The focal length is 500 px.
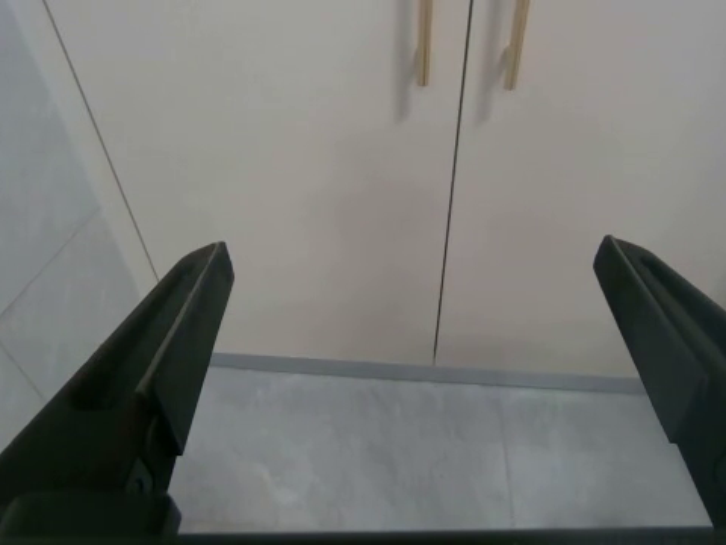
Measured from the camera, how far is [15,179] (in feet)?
1.65

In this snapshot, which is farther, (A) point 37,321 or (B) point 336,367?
(B) point 336,367

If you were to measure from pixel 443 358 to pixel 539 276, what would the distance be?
0.21 meters

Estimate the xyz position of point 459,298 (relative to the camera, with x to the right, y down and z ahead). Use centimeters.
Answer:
(13.0, 3.7, 67.1)

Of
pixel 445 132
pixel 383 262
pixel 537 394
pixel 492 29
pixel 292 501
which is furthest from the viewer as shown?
pixel 537 394

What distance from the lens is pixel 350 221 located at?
1.987ft

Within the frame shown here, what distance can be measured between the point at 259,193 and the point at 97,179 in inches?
7.88

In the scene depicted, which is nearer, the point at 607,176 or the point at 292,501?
the point at 607,176

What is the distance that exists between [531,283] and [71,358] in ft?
1.89

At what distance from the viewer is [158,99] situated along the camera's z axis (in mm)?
530

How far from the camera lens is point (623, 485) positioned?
715 mm

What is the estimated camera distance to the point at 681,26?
1.380ft

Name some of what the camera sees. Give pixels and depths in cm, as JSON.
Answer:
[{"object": "cabinet doors", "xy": [276, 182], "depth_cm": 58.0}]

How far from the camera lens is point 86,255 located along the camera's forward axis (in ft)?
2.00

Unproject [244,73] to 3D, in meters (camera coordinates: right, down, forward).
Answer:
(-0.120, -0.199, 0.499)

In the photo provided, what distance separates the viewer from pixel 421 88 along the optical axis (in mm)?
487

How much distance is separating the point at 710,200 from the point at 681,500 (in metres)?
0.45

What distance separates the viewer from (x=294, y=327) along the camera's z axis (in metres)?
0.74
